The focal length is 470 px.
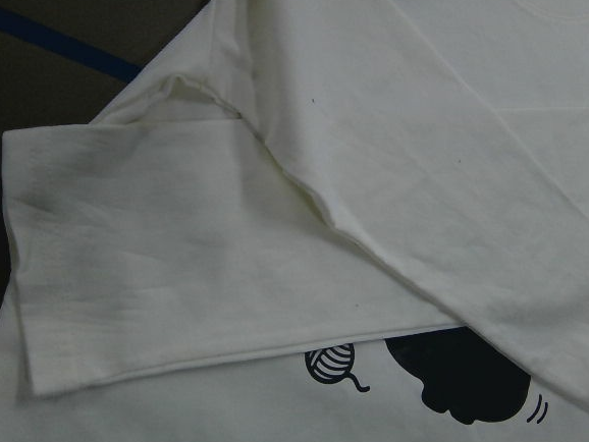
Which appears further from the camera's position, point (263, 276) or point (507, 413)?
point (507, 413)

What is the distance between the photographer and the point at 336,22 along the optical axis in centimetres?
28.1

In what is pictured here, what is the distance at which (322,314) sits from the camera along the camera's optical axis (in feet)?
0.871

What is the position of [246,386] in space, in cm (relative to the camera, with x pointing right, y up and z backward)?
(-2.5, -8.6, -24.6)

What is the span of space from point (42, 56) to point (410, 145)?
0.672 feet

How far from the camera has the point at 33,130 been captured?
214 millimetres

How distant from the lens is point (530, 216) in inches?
13.20

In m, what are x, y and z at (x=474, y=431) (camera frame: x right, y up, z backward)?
(0.117, -0.136, -0.303)

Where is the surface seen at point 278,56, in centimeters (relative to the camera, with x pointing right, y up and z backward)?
(-0.9, 9.2, -26.4)

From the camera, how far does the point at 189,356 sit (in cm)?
23.6

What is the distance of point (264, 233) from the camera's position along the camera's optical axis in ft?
0.837

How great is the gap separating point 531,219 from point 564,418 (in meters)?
0.146

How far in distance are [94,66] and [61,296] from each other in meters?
0.108

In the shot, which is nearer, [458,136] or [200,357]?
[200,357]

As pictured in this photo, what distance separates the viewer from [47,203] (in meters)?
0.215

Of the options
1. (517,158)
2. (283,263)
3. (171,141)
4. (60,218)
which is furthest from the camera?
(517,158)

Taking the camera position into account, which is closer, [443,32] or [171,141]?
[171,141]

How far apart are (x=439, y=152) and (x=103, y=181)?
20.3cm

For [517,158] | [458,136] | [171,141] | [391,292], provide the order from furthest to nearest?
[517,158] > [458,136] > [391,292] > [171,141]

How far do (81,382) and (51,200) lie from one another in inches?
3.28

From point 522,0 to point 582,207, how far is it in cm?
16.3

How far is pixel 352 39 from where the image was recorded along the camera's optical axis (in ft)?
0.935

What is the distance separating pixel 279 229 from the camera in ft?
0.849
